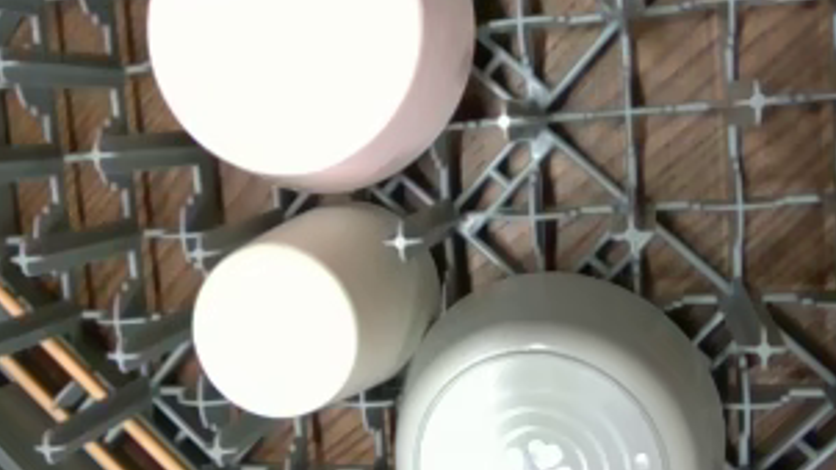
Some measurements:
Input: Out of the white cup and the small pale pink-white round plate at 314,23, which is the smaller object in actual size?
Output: the white cup
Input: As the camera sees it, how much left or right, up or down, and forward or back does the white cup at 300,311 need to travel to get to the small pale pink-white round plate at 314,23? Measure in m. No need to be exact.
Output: right 0.00 m, up 0.09 m, forward 0.01 m
